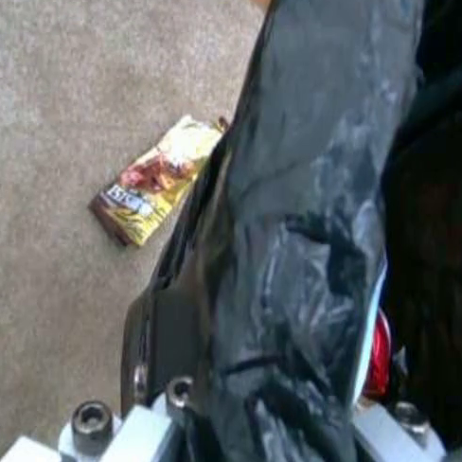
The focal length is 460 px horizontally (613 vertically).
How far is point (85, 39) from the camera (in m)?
0.602
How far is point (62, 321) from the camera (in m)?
0.491
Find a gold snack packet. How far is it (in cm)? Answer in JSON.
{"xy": [133, 204], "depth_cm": 54.3}
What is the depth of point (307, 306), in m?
0.074
